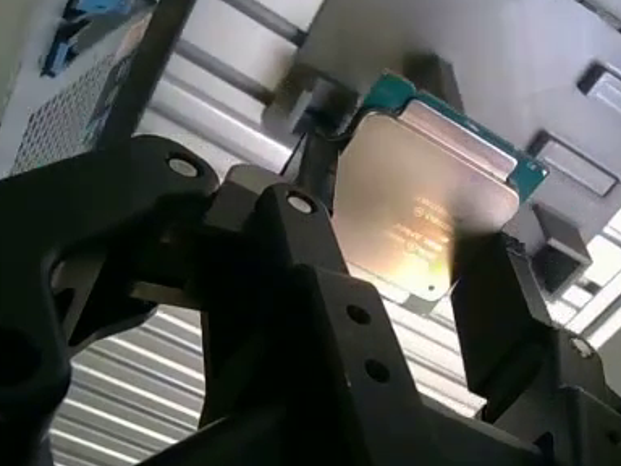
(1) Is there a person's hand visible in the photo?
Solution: No, there isn't.
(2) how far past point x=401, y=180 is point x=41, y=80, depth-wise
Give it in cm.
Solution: 8.8 centimeters.
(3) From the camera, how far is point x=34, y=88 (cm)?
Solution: 22.0 centimeters.
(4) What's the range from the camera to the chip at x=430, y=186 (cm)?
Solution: 13.3 centimeters.
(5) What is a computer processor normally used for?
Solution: It carries out the instructions that run a computer's programs.
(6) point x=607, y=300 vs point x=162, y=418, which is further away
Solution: Point x=162, y=418.
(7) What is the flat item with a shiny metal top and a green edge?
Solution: A computer processor (CPU).
